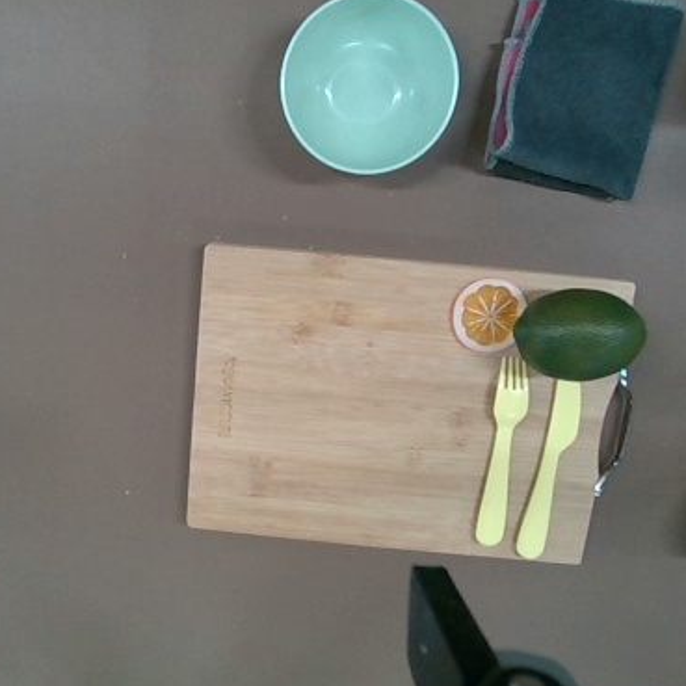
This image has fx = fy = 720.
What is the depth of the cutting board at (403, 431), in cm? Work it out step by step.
Real span ≈ 23.7 cm
Edges: (393, 547), (420, 262)
Apparent span = sqrt((420 - 393)^2 + (547 - 262)^2) = 286 px
Distance from the camera = focal length * real span / apparent span = 720 * 23.7 / 286 = 59.7 cm
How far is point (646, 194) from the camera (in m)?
0.54
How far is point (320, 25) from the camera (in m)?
0.49
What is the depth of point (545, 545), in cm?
58.8
